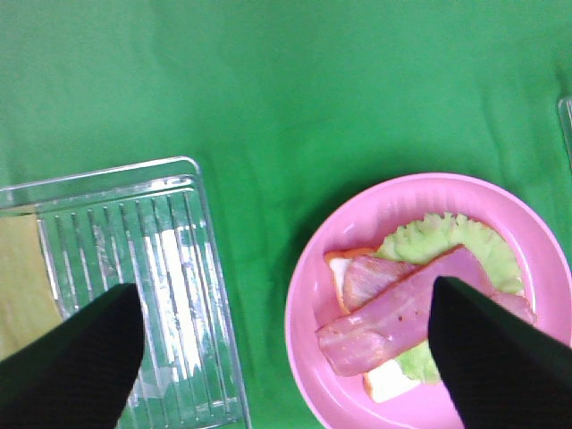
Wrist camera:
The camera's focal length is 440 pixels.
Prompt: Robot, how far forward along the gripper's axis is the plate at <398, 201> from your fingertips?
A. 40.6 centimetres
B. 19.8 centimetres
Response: B. 19.8 centimetres

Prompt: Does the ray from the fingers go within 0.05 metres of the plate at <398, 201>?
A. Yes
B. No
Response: B. No

